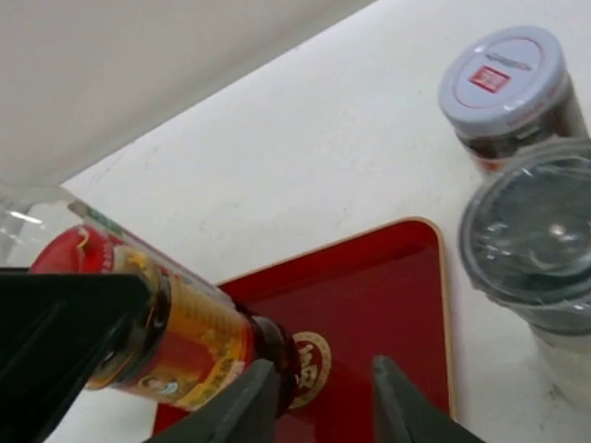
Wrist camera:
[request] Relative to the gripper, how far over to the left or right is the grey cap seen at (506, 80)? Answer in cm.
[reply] Right: 9 cm
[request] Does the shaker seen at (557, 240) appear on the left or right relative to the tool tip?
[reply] Right
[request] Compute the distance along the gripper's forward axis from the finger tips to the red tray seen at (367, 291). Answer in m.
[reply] 0.16 m
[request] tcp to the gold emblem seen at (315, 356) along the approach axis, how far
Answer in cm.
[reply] 13 cm
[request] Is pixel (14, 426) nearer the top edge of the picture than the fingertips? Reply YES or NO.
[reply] NO
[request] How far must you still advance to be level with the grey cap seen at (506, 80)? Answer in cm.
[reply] 17 cm
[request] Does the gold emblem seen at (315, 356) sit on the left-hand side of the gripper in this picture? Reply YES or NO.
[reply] YES
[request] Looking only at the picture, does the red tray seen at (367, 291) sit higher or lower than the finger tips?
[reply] Higher
